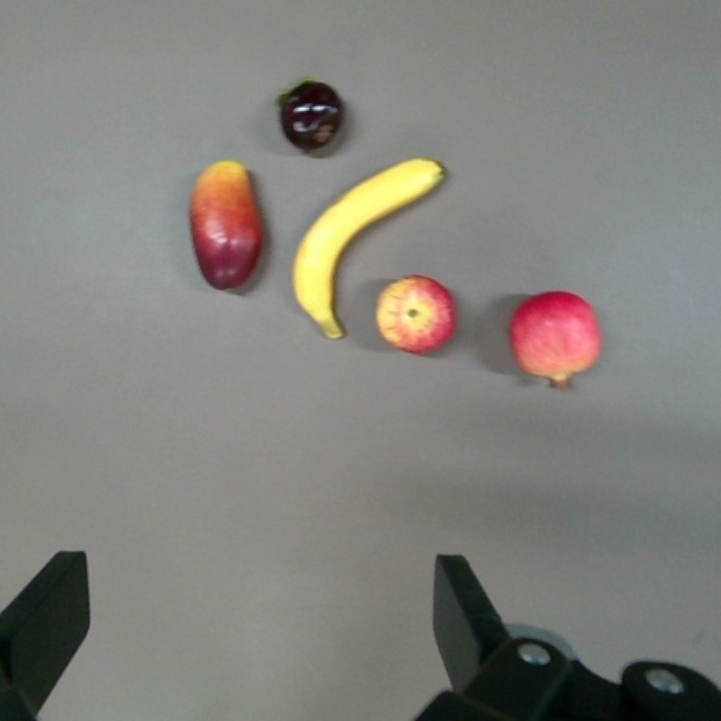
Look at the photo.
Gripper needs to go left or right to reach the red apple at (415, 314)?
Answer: Right.
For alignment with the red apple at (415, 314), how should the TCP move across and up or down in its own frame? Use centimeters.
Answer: 11.3 cm right, then 7.3 cm up.
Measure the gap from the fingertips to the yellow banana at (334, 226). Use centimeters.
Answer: 42.8 cm.
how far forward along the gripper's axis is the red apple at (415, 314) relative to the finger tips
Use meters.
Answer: 0.361 m.
